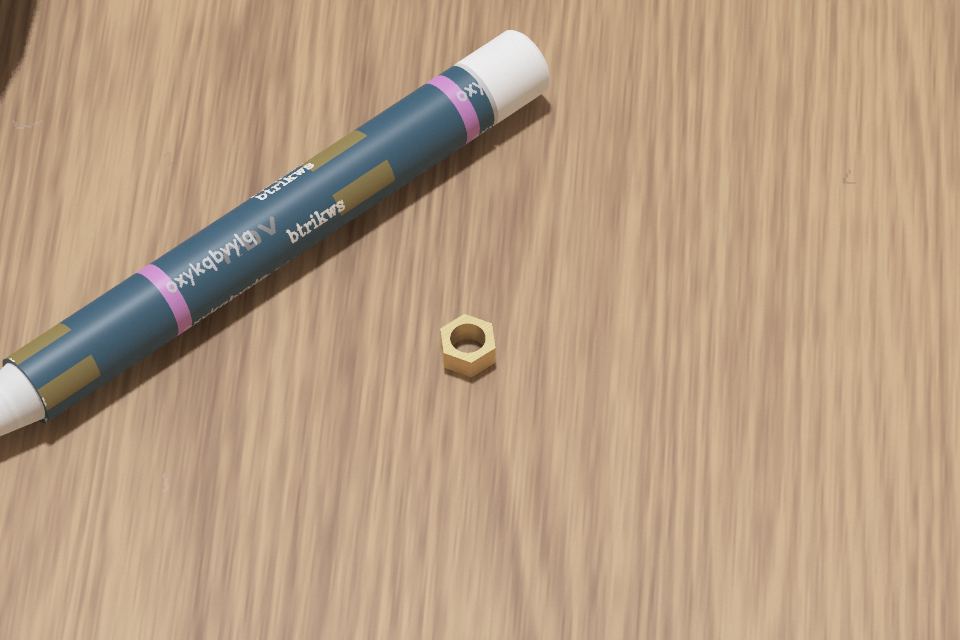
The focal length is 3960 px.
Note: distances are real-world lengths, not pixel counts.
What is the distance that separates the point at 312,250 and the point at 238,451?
0.155 ft

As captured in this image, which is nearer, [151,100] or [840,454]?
[840,454]

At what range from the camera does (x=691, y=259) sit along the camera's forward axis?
0.750m

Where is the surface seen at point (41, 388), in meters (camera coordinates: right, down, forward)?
(-0.079, 0.012, 0.718)

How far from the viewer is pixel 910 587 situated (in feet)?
2.324

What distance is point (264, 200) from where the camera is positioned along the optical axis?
2.431 ft

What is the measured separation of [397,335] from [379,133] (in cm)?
4.0

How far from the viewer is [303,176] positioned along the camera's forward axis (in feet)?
2.441

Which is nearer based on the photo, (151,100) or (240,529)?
(240,529)

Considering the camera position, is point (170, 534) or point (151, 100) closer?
point (170, 534)

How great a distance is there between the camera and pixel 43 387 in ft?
2.357

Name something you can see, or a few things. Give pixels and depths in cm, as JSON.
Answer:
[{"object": "nut", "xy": [463, 332], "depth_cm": 73.8}]

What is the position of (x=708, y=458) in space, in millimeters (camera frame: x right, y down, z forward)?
(42, 25, 724)

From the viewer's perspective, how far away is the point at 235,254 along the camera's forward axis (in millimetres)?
735

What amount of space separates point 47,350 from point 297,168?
0.062 metres

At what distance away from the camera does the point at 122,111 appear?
0.771 meters

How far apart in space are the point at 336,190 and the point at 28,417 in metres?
0.073

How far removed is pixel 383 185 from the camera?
74.9 cm
